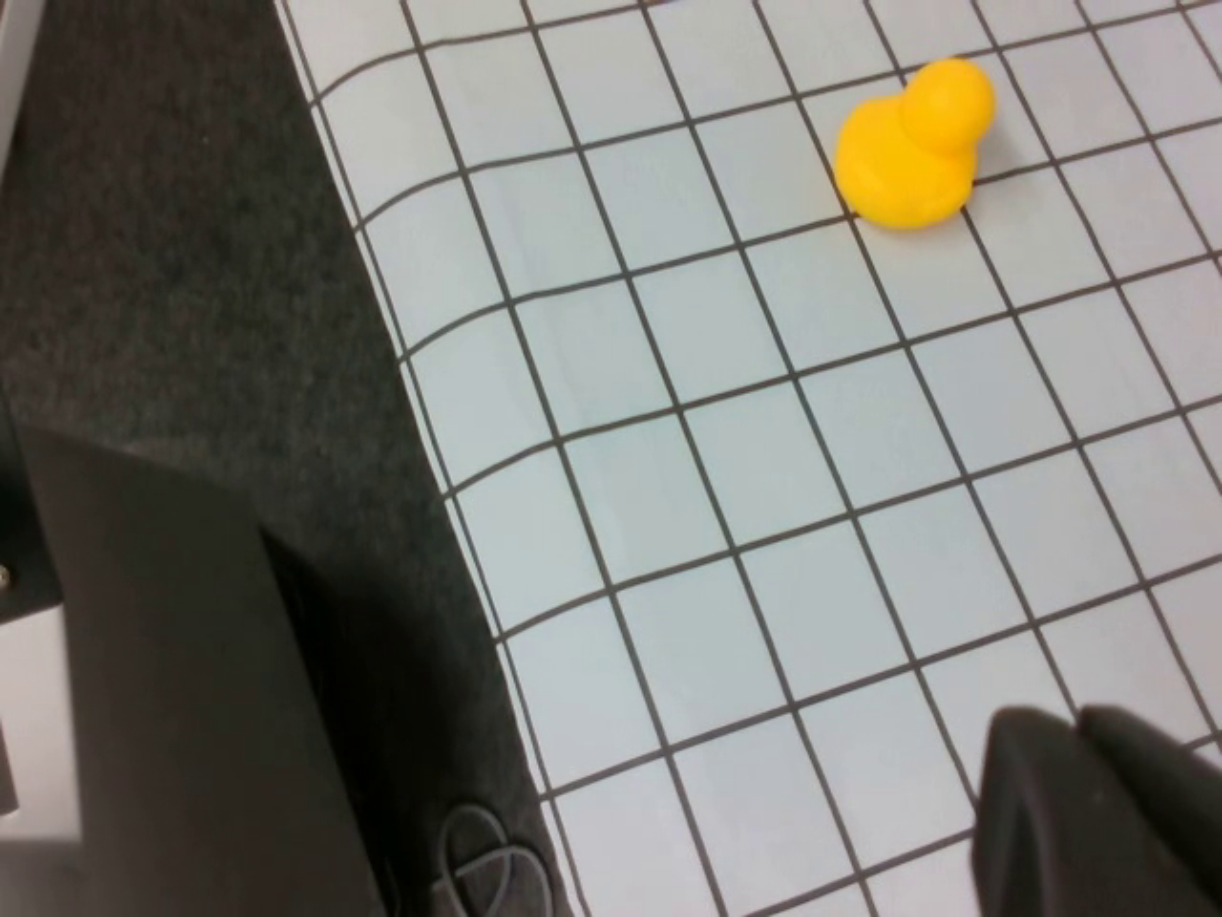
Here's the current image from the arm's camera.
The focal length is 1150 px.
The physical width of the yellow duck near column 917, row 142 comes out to 4 cm.
